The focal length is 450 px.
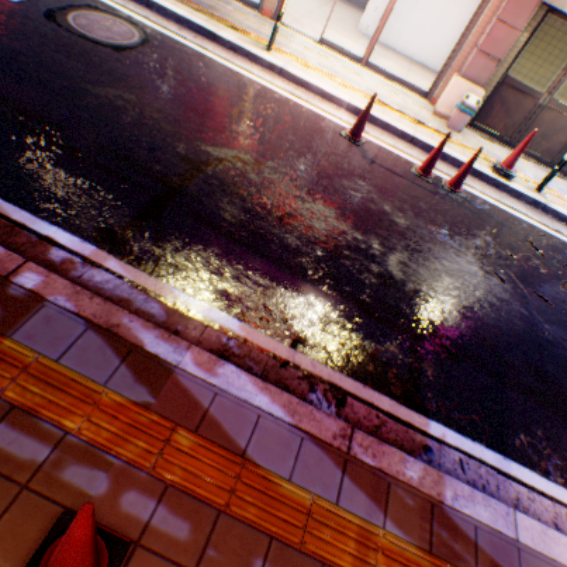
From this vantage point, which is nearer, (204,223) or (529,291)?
(204,223)

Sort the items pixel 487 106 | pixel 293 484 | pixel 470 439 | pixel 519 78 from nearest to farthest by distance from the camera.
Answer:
pixel 293 484 < pixel 470 439 < pixel 487 106 < pixel 519 78

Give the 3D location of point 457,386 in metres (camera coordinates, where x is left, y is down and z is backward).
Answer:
(-1.73, 0.99, -4.48)

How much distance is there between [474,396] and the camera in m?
4.47

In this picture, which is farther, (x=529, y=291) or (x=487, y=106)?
(x=487, y=106)

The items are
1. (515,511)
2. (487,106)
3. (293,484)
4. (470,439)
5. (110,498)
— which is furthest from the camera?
(487,106)

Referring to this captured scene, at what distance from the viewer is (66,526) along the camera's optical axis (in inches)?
97.9

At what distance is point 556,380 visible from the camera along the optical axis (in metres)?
5.09

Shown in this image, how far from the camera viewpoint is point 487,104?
29.6 feet

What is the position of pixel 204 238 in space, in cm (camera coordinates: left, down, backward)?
(80, -48, -460)

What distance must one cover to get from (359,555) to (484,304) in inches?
144

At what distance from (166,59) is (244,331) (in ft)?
17.2

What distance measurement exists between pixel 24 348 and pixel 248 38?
752 centimetres

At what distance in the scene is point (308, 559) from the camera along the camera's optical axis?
2808 millimetres

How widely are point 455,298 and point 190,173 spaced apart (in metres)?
3.51

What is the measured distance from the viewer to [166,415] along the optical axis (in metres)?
3.07

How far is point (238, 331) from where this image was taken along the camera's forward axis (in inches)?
157

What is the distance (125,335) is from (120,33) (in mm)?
5977

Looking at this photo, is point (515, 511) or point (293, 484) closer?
point (293, 484)

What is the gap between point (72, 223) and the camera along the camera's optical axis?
163 inches

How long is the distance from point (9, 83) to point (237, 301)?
3.83m

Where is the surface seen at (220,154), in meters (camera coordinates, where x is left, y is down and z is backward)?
(0.81, -1.69, -5.74)

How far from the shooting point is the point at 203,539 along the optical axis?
2685mm
